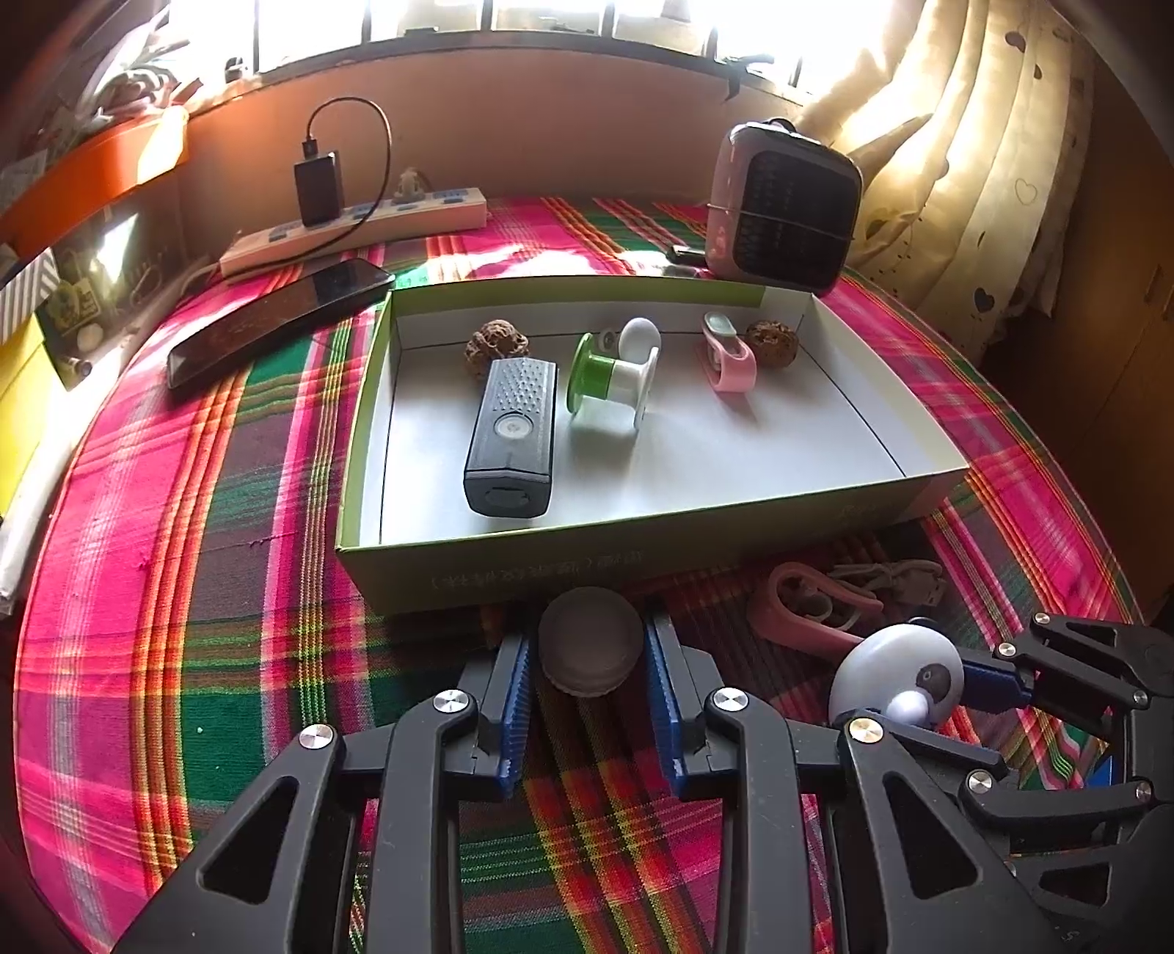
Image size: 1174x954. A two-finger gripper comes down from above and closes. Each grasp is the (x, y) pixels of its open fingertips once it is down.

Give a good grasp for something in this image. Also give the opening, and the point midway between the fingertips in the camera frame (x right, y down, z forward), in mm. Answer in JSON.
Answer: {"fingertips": [[432, 418], [616, 457]], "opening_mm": 75, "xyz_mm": [-26, -24, 171]}

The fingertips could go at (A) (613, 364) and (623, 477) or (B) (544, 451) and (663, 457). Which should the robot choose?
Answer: A

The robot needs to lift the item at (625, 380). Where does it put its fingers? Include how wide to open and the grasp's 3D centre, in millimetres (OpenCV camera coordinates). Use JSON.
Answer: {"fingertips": [[548, 403], [655, 412]], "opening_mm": 44, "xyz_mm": [6, -38, 182]}

